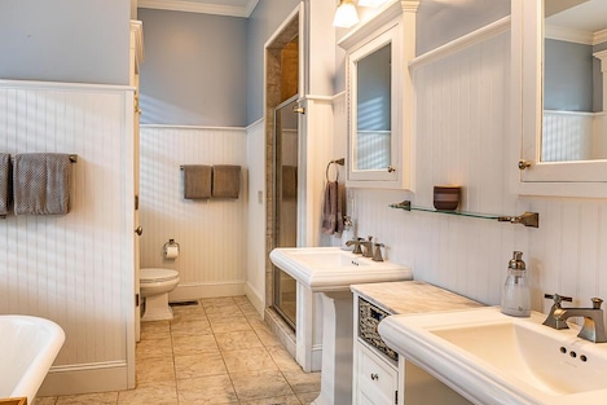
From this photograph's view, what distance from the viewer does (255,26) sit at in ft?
14.8

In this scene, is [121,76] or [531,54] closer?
[531,54]

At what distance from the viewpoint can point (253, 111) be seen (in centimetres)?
461

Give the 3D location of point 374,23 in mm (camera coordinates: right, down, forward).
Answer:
(356, -900, 2297)

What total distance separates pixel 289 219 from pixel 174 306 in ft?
5.83

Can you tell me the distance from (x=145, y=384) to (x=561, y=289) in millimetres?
2455

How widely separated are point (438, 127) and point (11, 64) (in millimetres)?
2416

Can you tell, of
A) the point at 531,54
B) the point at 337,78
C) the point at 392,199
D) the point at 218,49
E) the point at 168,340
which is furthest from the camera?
the point at 218,49

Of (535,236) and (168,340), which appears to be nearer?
(535,236)

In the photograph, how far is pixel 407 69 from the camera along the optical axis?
2.13m

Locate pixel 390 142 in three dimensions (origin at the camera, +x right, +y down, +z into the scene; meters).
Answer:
(0.43, -0.29, 2.26)

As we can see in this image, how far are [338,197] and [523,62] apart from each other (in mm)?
1575

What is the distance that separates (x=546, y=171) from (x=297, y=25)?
8.24 ft

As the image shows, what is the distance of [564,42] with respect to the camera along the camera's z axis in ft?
4.35

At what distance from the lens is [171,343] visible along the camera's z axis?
11.7ft

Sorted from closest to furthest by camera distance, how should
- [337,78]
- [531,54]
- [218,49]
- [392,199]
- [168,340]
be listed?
[531,54], [392,199], [337,78], [168,340], [218,49]

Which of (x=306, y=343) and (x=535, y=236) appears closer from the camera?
(x=535, y=236)

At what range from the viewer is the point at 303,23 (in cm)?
311

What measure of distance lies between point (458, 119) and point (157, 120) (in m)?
3.47

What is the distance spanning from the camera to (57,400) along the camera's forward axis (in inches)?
104

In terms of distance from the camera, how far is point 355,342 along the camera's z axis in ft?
6.59

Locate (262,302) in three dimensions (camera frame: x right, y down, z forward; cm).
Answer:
(-39, 93, 427)

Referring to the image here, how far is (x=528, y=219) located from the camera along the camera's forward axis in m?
1.52
